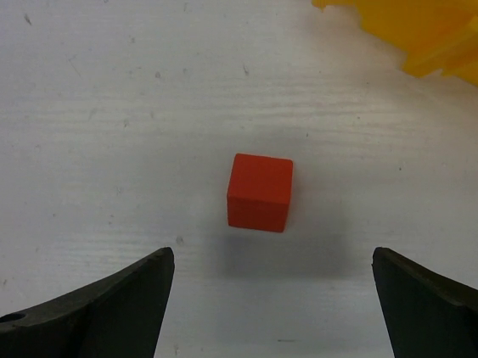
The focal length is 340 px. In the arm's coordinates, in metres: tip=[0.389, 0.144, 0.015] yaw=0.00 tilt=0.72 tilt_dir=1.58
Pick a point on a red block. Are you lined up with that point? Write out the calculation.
Red block: pixel (261, 180)
Where the gripper would land, going straight down: (276, 233)
Error right in the picture ~ -0.007 m
Error up in the picture ~ 0.030 m
Picture right, in the arm's axes = (cos(yaw), sin(yaw)) = (cos(0.00), sin(0.00)) = (1.000, 0.000)
Picture up, in the arm's axes = (-sin(yaw), cos(yaw)) = (0.000, 1.000)
Move = error right * picture right + error up * picture up = -0.007 * (1.000, 0.000) + 0.030 * (0.000, 1.000) = (-0.007, 0.030) m
New position = tip + move = (0.389, 0.144) + (-0.007, 0.030) = (0.382, 0.174) m
Length of the move = sqrt((-0.007)**2 + 0.030**2) = 0.031 m
Lined up (within 0.02 m)? 0.031 >= 0.02, so no
